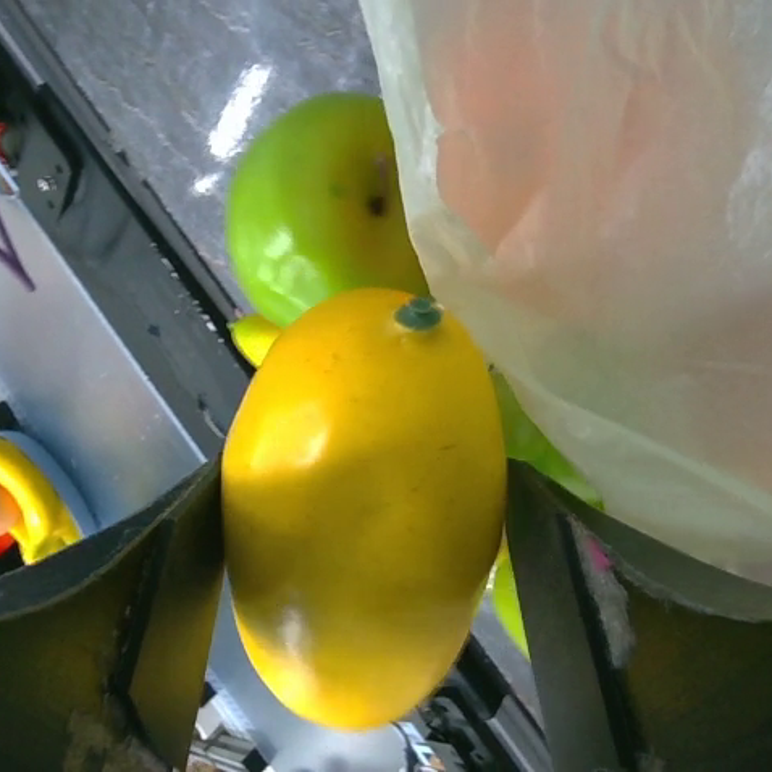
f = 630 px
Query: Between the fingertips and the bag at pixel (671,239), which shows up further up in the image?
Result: The bag at pixel (671,239) is further up in the image.
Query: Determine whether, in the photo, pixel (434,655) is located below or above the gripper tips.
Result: Pixel (434,655) appears below the gripper tips in the photo.
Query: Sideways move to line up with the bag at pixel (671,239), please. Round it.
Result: About 3 inches right, I think.
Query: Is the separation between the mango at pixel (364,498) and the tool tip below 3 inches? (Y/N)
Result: Y.
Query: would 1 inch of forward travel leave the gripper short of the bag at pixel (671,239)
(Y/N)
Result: Y.
